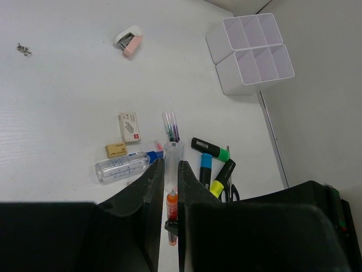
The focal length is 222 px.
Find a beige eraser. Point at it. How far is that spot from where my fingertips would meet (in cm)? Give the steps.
Where the fingertips would meet: at (170, 164), depth ≈ 14.9 cm
Beige eraser: at (116, 150), depth ≈ 37.8 cm
Ahead = object depth − fingertip depth = 37.8 − 14.9 = 22.9 cm
Right of the fingertips ≈ -10.1 cm
Down from the fingertips ≈ 0.1 cm
Total distance = √(ahead² + right² + down²) = √(22.9² + (-10.1)² + 0.1²) = 25.0 cm
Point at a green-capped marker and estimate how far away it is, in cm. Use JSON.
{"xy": [210, 150], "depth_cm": 50.3}
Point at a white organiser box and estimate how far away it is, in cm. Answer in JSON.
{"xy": [237, 85], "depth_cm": 56.6}
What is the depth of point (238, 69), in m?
0.56
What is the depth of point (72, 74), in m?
0.38
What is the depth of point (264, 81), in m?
0.61
